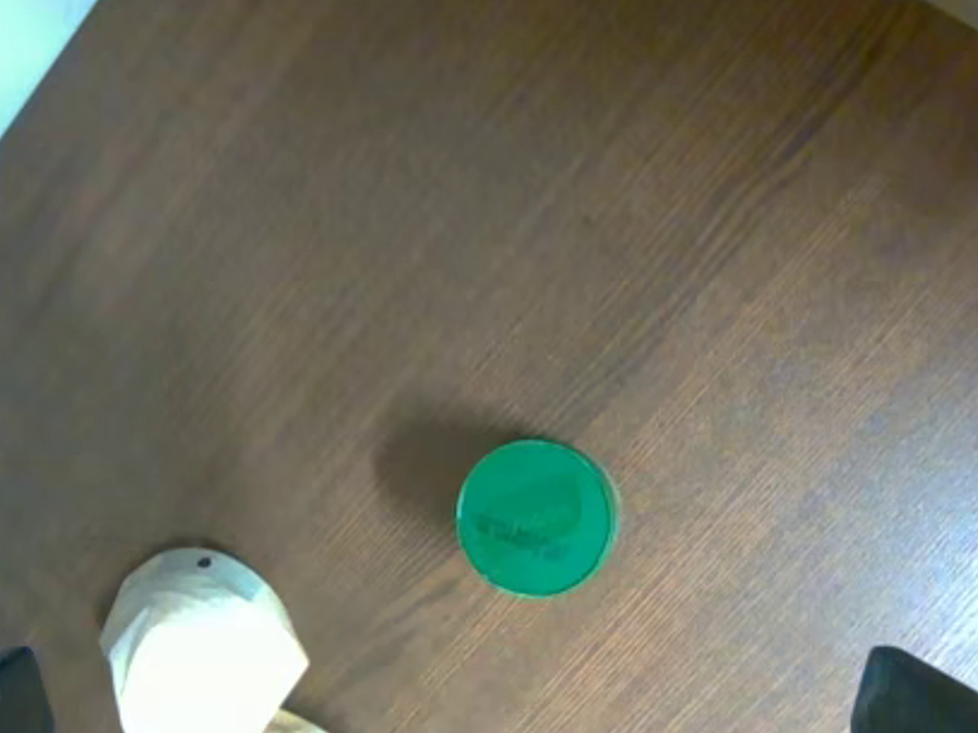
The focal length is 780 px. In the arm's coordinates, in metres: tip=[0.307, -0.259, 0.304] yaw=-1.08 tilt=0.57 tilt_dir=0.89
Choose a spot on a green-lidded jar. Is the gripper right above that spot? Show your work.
Green-lidded jar: at (537, 515)
Going straight down, the gripper lands at: (598, 542)
Gap right in the picture: about -0.025 m
Gap up in the picture: about 0.010 m
Picture right, in the arm's axes = (cos(yaw), sin(yaw)) = (cos(-1.08), sin(-1.08)) = (0.471, -0.882)
Picture up, in the arm's axes = (-sin(yaw), cos(yaw)) = (0.882, 0.471)
Move = gap right * picture right + gap up * picture up = -0.025 * (0.471, -0.882) + 0.010 * (0.882, 0.471) = (-0.003, 0.027) m
New position = tip + move = (0.307, -0.259) + (-0.003, 0.027) = (0.304, -0.232) m
Distance to move = sqrt((-0.003)^2 + 0.027^2) = 0.027 m
Lined up (within 0.02 m)? 0.027 >= 0.02, so no
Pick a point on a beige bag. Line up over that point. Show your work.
Beige bag: at (215, 695)
Going straight down, the gripper lands at: (598, 542)
Gap right in the picture: about -0.191 m
Gap up in the picture: about -0.083 m
Picture right, in the arm's axes = (cos(yaw), sin(yaw)) = (cos(-1.08), sin(-1.08)) = (0.471, -0.882)
Picture up, in the arm's axes = (-sin(yaw), cos(yaw)) = (0.882, 0.471)
Move = gap right * picture right + gap up * picture up = -0.191 * (0.471, -0.882) + (-0.083) * (0.882, 0.471) = (-0.163, 0.129) m
New position = tip + move = (0.307, -0.259) + (-0.163, 0.129) = (0.144, -0.130) m
Distance to move = sqrt((-0.163)^2 + 0.129^2) = 0.208 m
Lined up before moving (within 0.02 m)? 0.208 >= 0.02, so no
